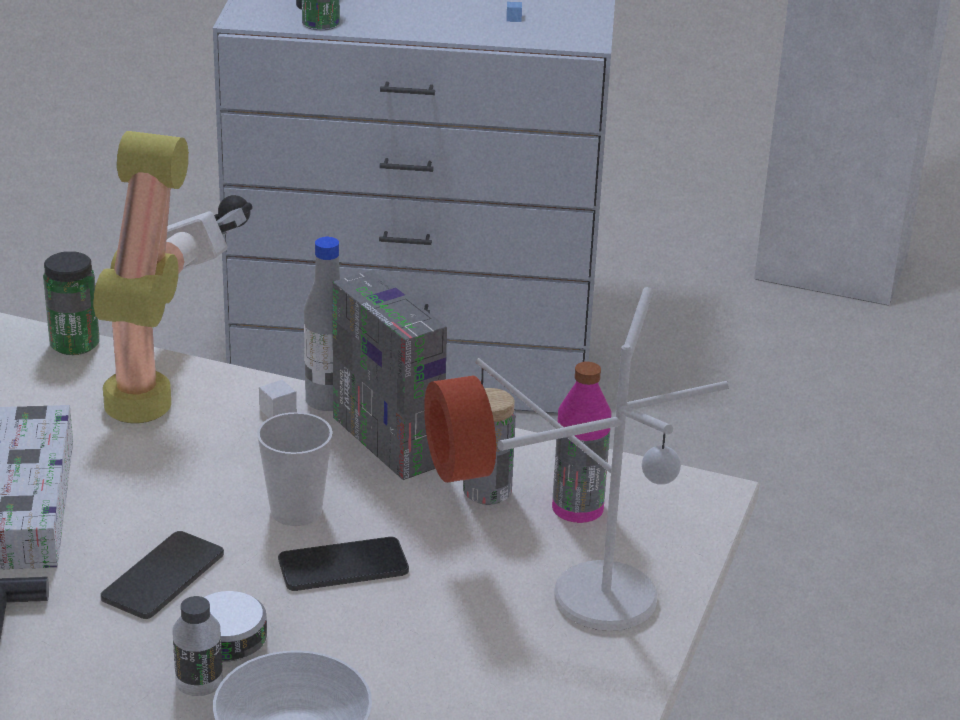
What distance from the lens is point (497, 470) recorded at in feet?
7.578

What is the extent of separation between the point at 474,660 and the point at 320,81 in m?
1.949

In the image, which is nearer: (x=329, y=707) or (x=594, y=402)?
(x=329, y=707)

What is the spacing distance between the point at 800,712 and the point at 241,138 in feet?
5.144

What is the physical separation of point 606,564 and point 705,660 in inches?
55.00

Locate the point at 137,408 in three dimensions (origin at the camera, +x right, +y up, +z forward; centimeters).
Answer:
(-43.3, -6.1, 245.1)

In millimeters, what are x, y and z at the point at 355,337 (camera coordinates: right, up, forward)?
(-153, 28, 2377)

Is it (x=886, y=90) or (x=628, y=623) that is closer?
(x=628, y=623)

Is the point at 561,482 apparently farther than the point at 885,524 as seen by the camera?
No

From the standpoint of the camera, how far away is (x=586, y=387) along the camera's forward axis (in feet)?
7.343

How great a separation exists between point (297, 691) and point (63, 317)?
2.509 ft

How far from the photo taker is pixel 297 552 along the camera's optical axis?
2.235m

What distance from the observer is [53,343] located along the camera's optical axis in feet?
8.520

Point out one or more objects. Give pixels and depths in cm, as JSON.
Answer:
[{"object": "jar", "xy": [70, 303], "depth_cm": 255.5}, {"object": "ball", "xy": [661, 465], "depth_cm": 195.5}]

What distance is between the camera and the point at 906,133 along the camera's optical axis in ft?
14.438

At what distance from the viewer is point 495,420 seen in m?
2.274

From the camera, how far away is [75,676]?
6.731ft

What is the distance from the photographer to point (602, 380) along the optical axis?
4299 millimetres
